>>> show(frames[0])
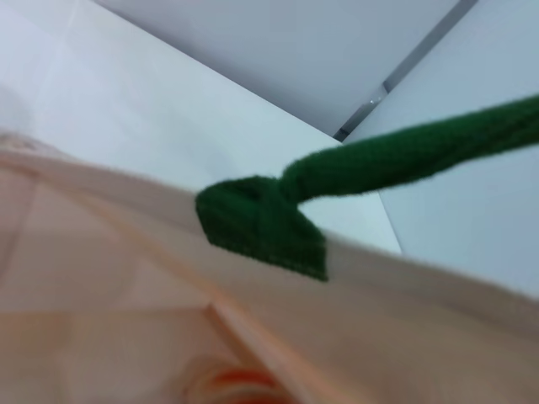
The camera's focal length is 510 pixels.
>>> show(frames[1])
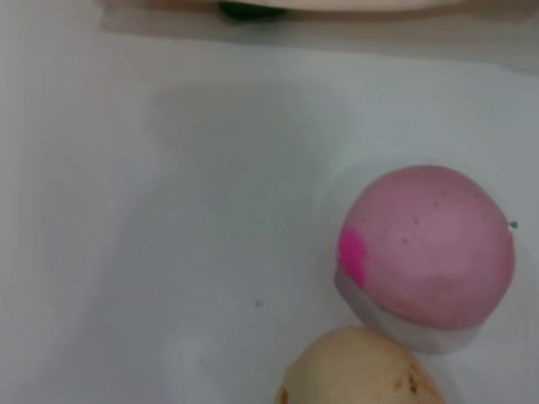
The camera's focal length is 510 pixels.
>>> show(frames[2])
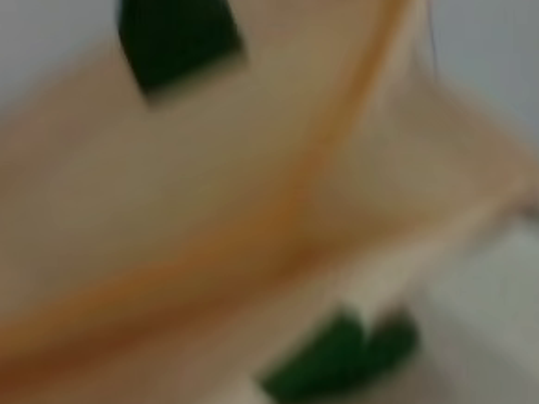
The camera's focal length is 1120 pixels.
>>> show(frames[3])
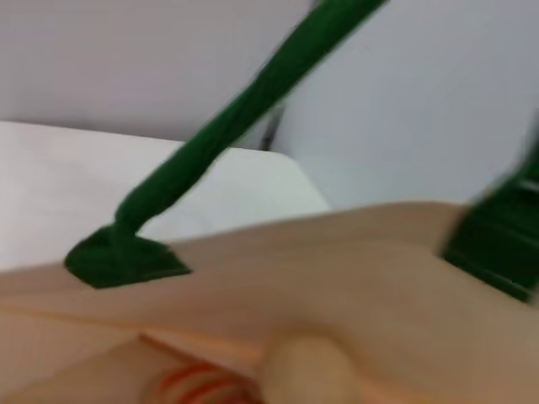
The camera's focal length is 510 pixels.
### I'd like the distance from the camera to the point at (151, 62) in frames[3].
The picture puts the point at (151, 62) in frames[3] at a depth of 0.669m.

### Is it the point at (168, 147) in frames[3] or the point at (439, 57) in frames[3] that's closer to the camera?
Out of the point at (168, 147) in frames[3] and the point at (439, 57) in frames[3], closest to the camera is the point at (439, 57) in frames[3].

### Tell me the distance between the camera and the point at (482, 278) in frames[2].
Seen from the camera, the point at (482, 278) in frames[2] lies at a depth of 0.519m.

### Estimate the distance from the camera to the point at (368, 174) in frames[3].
The point at (368, 174) in frames[3] has a depth from the camera of 0.641m.

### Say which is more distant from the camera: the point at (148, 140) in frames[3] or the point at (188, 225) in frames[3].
Checking the point at (148, 140) in frames[3] against the point at (188, 225) in frames[3], the farther from the camera turns out to be the point at (148, 140) in frames[3].

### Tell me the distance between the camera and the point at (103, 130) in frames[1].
The z-distance from the camera to the point at (103, 130) in frames[1] is 0.250m.

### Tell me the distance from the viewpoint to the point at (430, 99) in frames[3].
In camera coordinates, the point at (430, 99) in frames[3] has a depth of 0.550m.

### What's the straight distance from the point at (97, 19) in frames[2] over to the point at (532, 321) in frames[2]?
The point at (532, 321) in frames[2] lies at a distance from the point at (97, 19) in frames[2] of about 0.572m.

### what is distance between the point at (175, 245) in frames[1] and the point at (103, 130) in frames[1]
The 3D distance between the point at (175, 245) in frames[1] and the point at (103, 130) in frames[1] comes to 0.071m.

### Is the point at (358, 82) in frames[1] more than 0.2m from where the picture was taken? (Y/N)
Y.

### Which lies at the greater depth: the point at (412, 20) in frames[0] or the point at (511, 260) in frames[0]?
Of the point at (412, 20) in frames[0] and the point at (511, 260) in frames[0], the one farther from the camera is the point at (412, 20) in frames[0].

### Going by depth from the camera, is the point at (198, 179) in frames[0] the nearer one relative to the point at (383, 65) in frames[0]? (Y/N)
Y.

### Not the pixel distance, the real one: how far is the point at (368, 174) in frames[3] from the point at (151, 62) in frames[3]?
The segment joining the point at (368, 174) in frames[3] and the point at (151, 62) in frames[3] has a length of 0.317m.

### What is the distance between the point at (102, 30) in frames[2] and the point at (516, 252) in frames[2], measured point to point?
The estimated distance from the point at (516, 252) in frames[2] to the point at (102, 30) in frames[2] is 0.517m.

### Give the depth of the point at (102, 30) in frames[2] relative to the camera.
Seen from the camera, the point at (102, 30) in frames[2] lies at a depth of 0.951m.

